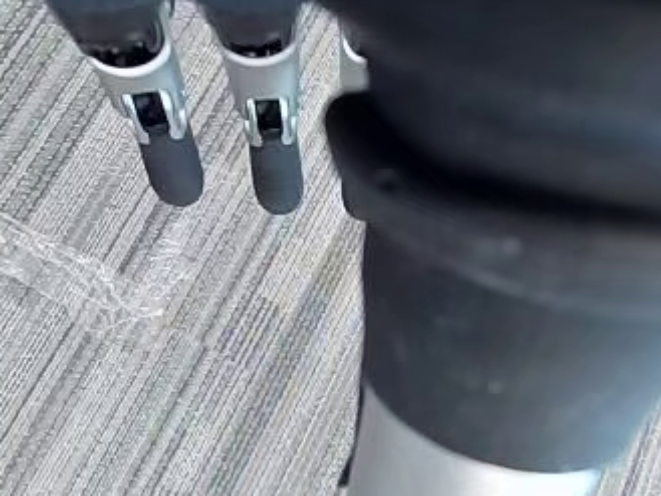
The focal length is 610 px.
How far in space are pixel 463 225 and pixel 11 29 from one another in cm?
61.9

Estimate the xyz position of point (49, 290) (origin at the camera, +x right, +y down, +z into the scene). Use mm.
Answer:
(-253, 39, 556)

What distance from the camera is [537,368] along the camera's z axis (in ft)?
0.20

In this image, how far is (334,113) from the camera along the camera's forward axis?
2.63 inches

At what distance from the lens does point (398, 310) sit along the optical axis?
0.218 feet

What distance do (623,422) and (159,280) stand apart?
1.855ft

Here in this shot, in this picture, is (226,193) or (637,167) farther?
(226,193)

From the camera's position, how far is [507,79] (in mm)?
49

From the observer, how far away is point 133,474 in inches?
22.43

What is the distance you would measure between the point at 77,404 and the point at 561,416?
22.36 inches

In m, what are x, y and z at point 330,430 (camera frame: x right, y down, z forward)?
(0.001, 0.205, 0.664)

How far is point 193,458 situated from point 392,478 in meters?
0.57

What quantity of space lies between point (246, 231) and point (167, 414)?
20.1cm

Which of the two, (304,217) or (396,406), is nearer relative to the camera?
(396,406)

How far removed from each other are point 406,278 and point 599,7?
3.0 cm

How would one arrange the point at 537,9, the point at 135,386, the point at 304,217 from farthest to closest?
the point at 304,217
the point at 135,386
the point at 537,9

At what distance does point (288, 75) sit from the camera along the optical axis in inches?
5.73

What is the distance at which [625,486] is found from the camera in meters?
0.88

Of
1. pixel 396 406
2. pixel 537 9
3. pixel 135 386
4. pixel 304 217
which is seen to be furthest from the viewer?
pixel 304 217

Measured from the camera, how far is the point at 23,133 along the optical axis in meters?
0.56

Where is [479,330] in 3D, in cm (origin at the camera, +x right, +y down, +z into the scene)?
(1.5, 0.8, 6.1)

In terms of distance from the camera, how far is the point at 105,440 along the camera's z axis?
0.56 m

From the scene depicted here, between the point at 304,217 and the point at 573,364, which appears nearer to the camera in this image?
the point at 573,364
